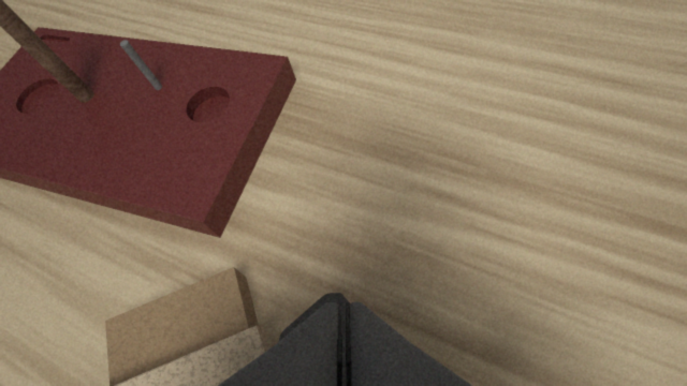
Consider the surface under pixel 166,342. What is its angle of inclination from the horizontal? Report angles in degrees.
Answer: 0 degrees
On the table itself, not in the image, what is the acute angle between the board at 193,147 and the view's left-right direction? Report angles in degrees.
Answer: 18 degrees
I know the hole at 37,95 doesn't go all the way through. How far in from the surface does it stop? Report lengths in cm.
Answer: 0.4 cm
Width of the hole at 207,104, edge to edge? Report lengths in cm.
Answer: 2.3 cm
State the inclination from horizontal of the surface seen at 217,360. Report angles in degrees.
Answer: 14 degrees
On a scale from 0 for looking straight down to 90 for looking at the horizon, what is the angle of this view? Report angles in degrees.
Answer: 30 degrees
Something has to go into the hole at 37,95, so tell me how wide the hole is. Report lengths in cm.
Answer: 2.6 cm
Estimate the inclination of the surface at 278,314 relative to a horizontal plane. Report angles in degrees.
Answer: 0 degrees
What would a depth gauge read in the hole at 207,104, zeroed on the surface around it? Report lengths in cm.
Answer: 0.7 cm
